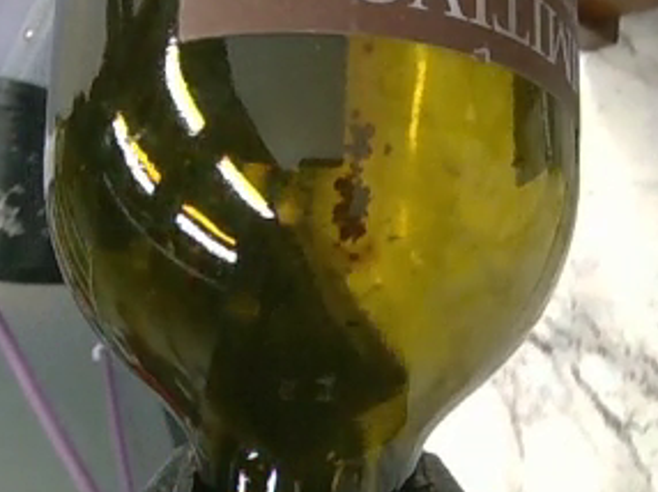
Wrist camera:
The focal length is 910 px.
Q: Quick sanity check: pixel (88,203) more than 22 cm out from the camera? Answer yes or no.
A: no
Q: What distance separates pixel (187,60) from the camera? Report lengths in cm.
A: 10
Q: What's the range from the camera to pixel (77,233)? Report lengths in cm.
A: 11
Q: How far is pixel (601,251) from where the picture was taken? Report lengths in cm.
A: 31
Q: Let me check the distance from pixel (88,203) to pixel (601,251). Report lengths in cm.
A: 23
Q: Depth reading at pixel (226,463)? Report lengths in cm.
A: 11
